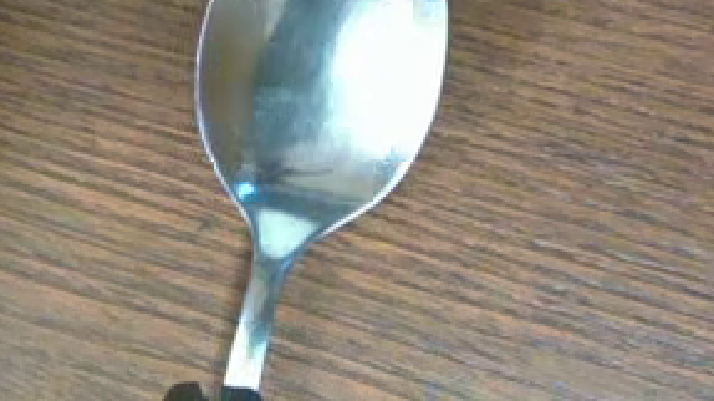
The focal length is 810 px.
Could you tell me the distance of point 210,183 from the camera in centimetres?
14.9

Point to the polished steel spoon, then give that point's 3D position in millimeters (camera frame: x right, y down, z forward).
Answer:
(319, 36), at (-7, -28, 137)

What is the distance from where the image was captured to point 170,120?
0.485ft

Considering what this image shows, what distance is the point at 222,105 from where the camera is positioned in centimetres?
13.8

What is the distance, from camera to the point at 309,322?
15.1 cm

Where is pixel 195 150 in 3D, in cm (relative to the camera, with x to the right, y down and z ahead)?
(-3.0, -0.9, 14.8)

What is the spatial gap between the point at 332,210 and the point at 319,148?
1.1 centimetres

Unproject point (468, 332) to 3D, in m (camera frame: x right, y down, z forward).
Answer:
(0.019, 0.023, 0.150)

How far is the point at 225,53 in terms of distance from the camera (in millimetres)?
137

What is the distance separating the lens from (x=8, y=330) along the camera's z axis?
0.503 ft

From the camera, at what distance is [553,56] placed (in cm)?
14.4

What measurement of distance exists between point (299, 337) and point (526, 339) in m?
0.039

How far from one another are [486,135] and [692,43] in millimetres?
36

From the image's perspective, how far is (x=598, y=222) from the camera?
147 millimetres

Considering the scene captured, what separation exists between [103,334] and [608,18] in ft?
0.352
